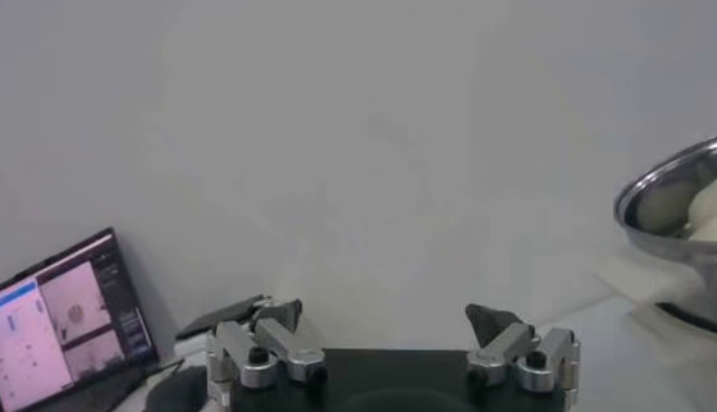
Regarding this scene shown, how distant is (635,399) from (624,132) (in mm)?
360

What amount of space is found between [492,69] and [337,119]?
0.243 m

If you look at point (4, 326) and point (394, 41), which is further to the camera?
point (4, 326)

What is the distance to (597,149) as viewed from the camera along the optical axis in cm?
60.6

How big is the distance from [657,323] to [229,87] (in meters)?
0.637

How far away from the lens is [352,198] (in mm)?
676

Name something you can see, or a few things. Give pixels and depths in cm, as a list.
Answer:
- laptop (55,339): 77.6 cm

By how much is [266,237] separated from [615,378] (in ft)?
1.747

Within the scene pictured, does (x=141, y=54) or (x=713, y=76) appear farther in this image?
(x=141, y=54)

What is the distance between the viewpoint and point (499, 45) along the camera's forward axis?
0.604 metres

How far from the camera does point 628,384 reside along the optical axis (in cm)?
47.0

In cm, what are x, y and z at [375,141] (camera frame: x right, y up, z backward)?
(2.7, 10.0, -65.5)

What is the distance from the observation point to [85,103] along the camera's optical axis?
72.6cm

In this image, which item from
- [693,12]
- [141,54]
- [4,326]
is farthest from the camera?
[4,326]

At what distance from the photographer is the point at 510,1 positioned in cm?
59.2

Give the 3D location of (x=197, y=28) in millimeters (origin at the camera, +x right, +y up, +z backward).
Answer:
(-256, 282, -674)

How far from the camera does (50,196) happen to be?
769 millimetres

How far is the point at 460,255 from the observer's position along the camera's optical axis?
663 millimetres
